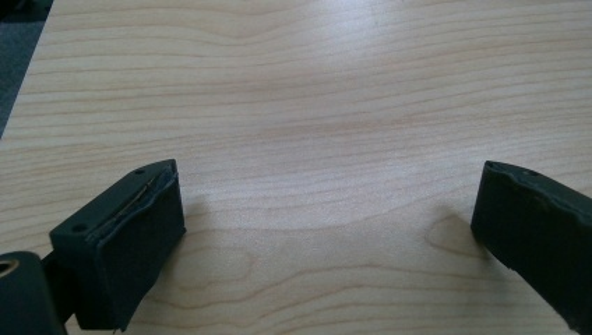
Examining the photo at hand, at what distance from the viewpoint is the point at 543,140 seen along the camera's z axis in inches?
4.31

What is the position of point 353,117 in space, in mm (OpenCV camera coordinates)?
(22, -19, 114)

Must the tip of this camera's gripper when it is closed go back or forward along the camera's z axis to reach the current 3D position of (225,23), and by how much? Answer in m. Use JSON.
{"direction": "forward", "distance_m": 0.025}

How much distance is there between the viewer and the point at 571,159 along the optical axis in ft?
0.347

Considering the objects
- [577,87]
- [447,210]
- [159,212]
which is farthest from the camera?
[577,87]

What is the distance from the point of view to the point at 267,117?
4.52 inches

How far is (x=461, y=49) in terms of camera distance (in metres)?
0.128

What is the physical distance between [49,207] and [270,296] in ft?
0.264

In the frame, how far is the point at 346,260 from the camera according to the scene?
9.3 centimetres

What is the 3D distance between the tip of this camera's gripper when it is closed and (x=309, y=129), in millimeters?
17

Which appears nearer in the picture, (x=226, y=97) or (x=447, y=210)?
(x=447, y=210)

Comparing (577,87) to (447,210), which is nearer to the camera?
(447,210)

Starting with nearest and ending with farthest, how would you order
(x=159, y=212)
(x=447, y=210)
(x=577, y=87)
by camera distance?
(x=159, y=212) → (x=447, y=210) → (x=577, y=87)

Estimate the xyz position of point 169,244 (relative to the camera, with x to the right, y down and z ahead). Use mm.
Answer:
(-35, 21, 83)

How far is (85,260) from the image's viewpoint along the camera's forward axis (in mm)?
57

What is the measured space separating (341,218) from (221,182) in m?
0.042

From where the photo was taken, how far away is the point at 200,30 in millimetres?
135

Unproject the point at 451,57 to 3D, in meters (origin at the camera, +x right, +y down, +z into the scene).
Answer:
(0.065, -0.046, 0.126)

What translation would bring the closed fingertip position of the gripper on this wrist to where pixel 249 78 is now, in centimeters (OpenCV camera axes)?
(-2.9, -3.8, 1.1)

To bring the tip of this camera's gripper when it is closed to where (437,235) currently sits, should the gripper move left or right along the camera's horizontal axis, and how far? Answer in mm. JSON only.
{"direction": "right", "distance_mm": 35}

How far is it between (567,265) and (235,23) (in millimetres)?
140

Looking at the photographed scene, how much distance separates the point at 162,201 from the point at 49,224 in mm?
53

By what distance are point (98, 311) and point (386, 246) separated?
0.076 m

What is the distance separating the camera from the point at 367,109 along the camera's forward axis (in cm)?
11.6

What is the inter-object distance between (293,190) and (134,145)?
0.200 feet

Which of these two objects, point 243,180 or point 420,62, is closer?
point 243,180

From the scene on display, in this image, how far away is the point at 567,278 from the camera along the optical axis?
0.197ft
